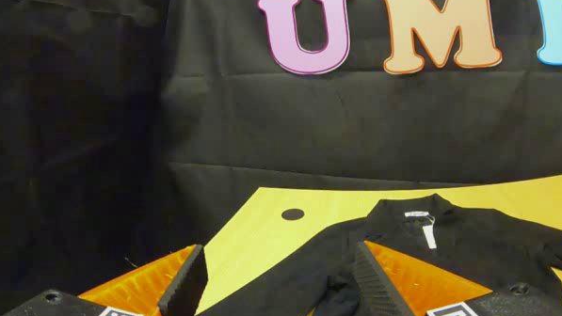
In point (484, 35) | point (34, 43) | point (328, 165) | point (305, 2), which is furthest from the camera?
point (328, 165)

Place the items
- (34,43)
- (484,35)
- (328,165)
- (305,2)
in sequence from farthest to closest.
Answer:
(328,165), (305,2), (484,35), (34,43)

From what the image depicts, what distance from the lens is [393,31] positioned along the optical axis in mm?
678

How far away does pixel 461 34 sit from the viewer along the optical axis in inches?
24.09

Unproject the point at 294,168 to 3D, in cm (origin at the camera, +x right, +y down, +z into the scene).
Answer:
(4.1, 4.0, 93.6)

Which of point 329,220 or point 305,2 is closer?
point 329,220

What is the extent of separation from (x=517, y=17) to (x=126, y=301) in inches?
36.76

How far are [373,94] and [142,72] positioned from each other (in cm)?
68.2

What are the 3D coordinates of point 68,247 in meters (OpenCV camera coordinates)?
(-0.473, 0.260, 0.525)

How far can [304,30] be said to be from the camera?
0.780 metres

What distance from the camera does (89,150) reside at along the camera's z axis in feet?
2.026

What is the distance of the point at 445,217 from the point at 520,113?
42.6 centimetres

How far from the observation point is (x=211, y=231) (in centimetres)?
111.1

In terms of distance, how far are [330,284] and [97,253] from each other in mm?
573

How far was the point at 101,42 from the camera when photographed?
60.5cm

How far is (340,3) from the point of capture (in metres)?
0.706

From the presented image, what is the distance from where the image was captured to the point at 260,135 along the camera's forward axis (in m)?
0.941

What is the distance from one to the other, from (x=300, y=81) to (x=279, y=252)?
1.809 feet

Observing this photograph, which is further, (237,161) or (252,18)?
(237,161)

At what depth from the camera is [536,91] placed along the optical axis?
562mm

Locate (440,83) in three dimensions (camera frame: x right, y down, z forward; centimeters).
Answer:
(42.6, -20.9, 68.8)

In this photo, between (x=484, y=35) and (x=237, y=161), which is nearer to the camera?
(x=484, y=35)
